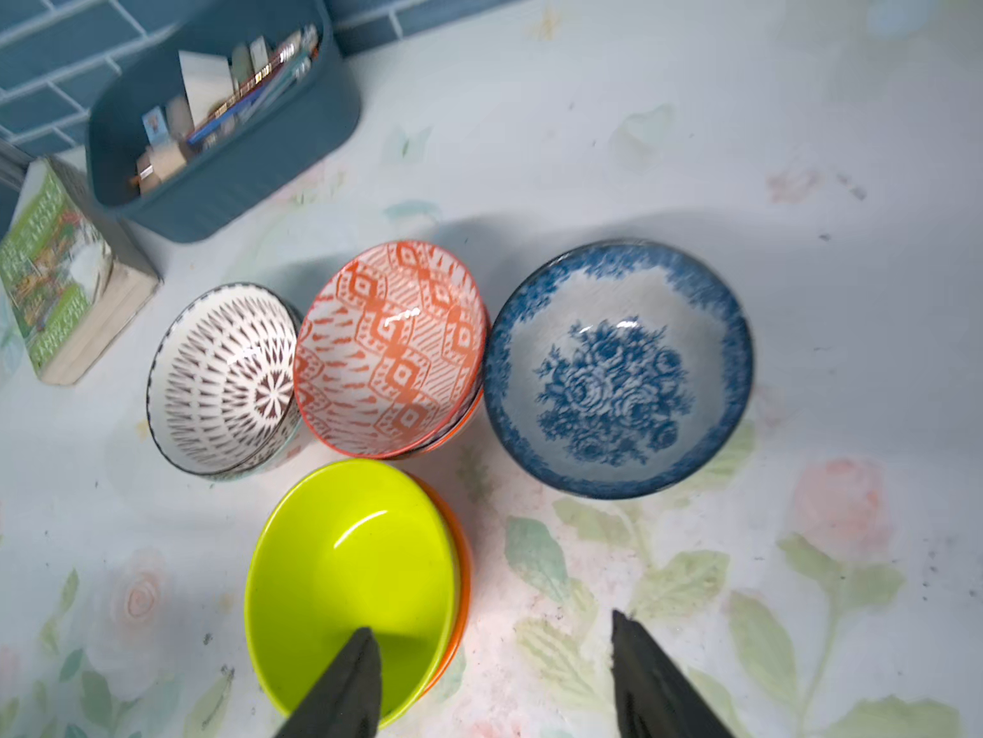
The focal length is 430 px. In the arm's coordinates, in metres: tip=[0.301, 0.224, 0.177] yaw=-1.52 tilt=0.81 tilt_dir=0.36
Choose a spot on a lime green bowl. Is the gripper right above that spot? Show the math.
Lime green bowl: pixel (354, 561)
Spot straight below the gripper: (576, 579)
Offset right in the image ≈ -0.126 m
Offset up in the image ≈ 0.007 m
Image right, in the arm's axes = (cos(yaw), sin(yaw)) = (cos(-1.52), sin(-1.52)) = (0.051, -0.999)
Image up, in the arm's axes = (-sin(yaw), cos(yaw)) = (0.999, 0.051)
Move = offset right × image right + offset up × image up = -0.126 × (0.051, -0.999) + 0.007 × (0.999, 0.051) = (0.001, 0.126) m
Goal = tip + move = (0.301, 0.224) + (0.001, 0.126) = (0.302, 0.350) m
Distance to move = √(0.001² + 0.126²) = 0.126 m
Lined up (within 0.02 m)? 0.126 ≥ 0.02, so no
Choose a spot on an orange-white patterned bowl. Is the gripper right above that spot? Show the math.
Orange-white patterned bowl: pixel (393, 336)
Spot straight below the gripper: (576, 579)
Offset right in the image ≈ -0.109 m
Offset up in the image ≈ 0.141 m
Image right, in the arm's axes = (cos(yaw), sin(yaw)) = (cos(-1.52), sin(-1.52)) = (0.051, -0.999)
Image up, in the arm's axes = (-sin(yaw), cos(yaw)) = (0.999, 0.051)
Move = offset right × image right + offset up × image up = -0.109 × (0.051, -0.999) + 0.141 × (0.999, 0.051) = (0.135, 0.116) m
Goal = tip + move = (0.301, 0.224) + (0.135, 0.116) = (0.436, 0.340) m
Distance to move = √(0.135² + 0.116²) = 0.178 m
Lined up (within 0.02 m)? 0.178 ≥ 0.02, so no
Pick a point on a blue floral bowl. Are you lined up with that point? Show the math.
Blue floral bowl: pixel (617, 359)
Spot straight below the gripper: (576, 579)
Offset right in the image ≈ 0.033 m
Offset up in the image ≈ 0.112 m
Image right, in the arm's axes = (cos(yaw), sin(yaw)) = (cos(-1.52), sin(-1.52)) = (0.051, -0.999)
Image up, in the arm's axes = (-sin(yaw), cos(yaw)) = (0.999, 0.051)
Move = offset right × image right + offset up × image up = 0.033 × (0.051, -0.999) + 0.112 × (0.999, 0.051) = (0.114, -0.027) m
Goal = tip + move = (0.301, 0.224) + (0.114, -0.027) = (0.415, 0.197) m
Distance to move = √(0.114² + (-0.027)²) = 0.117 m
Lined up (within 0.02 m)? 0.117 ≥ 0.02, so no
